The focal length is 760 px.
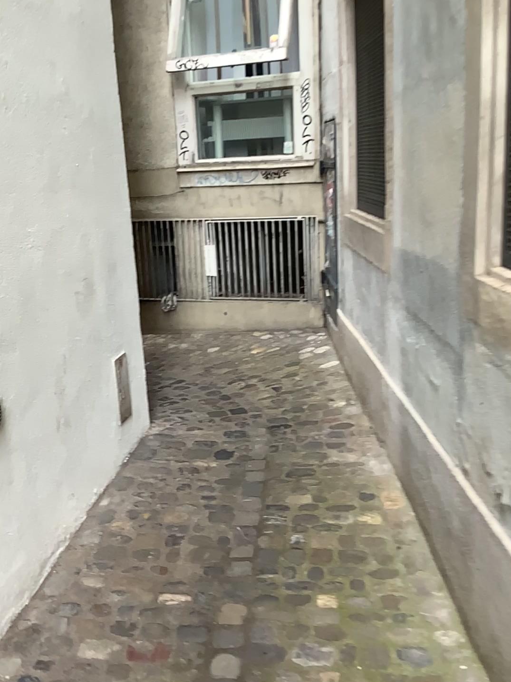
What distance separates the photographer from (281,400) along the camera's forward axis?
4.08 m

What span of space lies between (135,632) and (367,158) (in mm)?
2531

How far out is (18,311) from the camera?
2.42 m

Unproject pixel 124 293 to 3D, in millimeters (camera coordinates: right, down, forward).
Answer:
(-600, -218, 3465)

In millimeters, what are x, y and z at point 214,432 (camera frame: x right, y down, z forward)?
(-203, 448, 3704)

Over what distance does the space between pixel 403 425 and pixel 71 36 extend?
1961 mm

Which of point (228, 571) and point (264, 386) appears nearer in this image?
point (228, 571)

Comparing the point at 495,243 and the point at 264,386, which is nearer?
the point at 495,243

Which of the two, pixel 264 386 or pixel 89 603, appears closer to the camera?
pixel 89 603

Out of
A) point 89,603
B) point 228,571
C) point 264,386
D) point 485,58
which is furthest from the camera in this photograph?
point 264,386

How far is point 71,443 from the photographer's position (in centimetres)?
283

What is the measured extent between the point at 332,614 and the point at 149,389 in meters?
2.26

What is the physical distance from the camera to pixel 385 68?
2.93 metres

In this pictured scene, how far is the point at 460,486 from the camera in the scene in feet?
7.33

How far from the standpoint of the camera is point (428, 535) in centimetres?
263

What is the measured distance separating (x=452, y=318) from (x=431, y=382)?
1.16 feet

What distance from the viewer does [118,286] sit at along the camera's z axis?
3.35m

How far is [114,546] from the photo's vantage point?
8.97 feet

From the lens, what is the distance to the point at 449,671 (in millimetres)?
2082

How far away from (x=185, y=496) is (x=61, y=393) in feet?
2.31

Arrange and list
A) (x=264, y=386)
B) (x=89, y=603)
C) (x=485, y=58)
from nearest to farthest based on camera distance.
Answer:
(x=485, y=58) < (x=89, y=603) < (x=264, y=386)

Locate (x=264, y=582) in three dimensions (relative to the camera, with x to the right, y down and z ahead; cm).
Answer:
(3, 80, 252)

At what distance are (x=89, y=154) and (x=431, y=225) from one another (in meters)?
1.42
